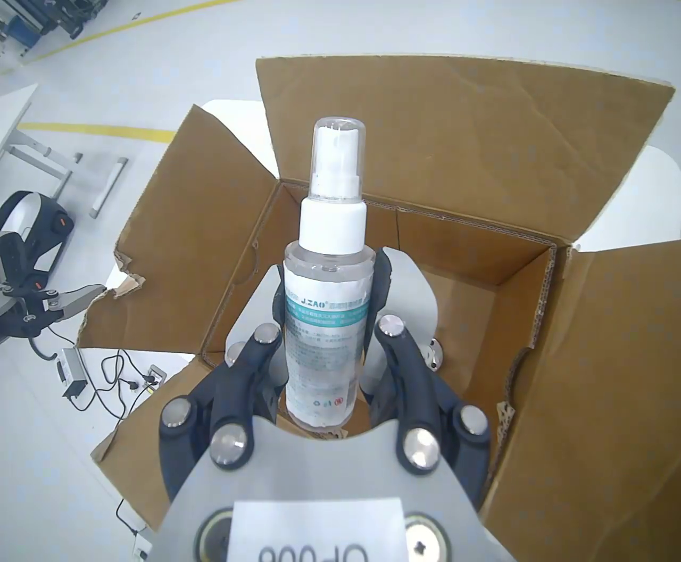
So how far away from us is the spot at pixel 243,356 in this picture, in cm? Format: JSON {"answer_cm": 8.2}
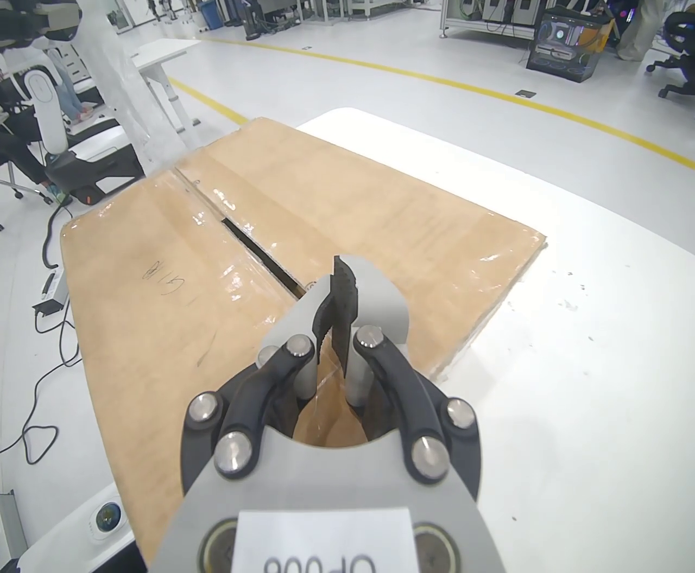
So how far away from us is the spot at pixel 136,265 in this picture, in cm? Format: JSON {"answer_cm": 18.2}
